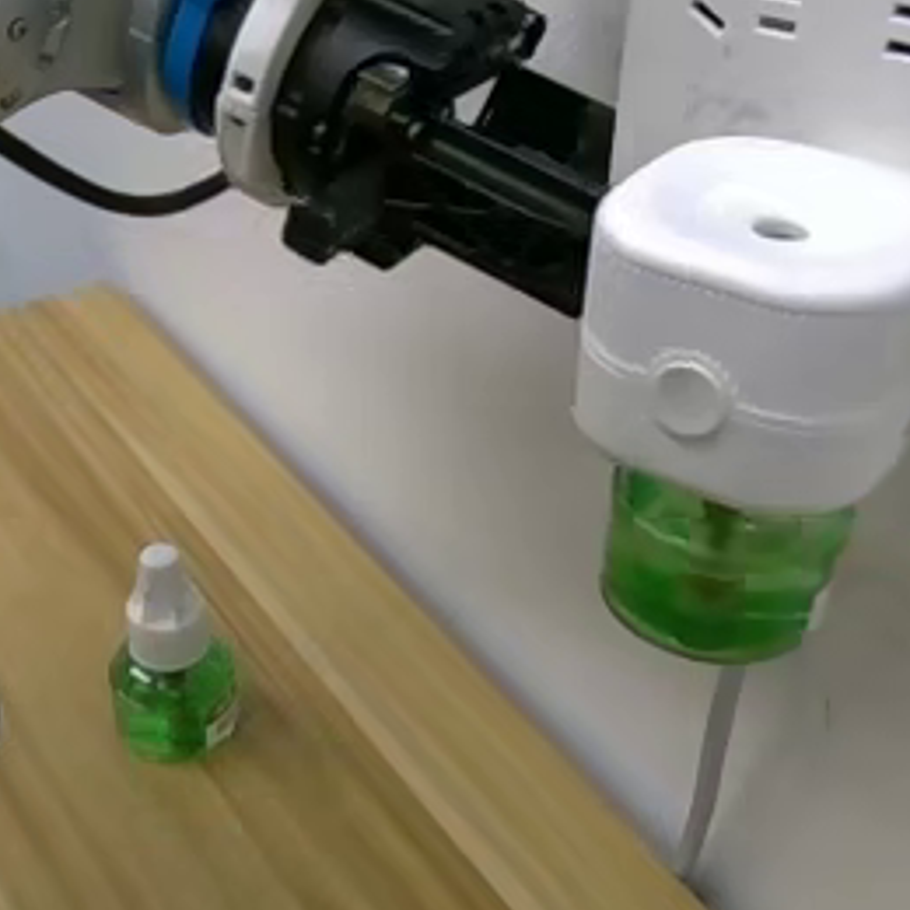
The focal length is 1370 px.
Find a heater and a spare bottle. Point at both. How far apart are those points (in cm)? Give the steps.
Heater: at (775, 313), depth ≈ 21.5 cm
Spare bottle: at (169, 673), depth ≈ 44.6 cm
Offset across the image ≈ 14.6 cm
Depth offset = 44.6 − 21.5 = 23.1 cm
Distance = √(offset across the image² + depth offset²) = √(14.6² + 23.1²) = 27.3 cm
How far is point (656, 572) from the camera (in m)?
0.263
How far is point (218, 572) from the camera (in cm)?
54.3
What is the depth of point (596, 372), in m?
0.247
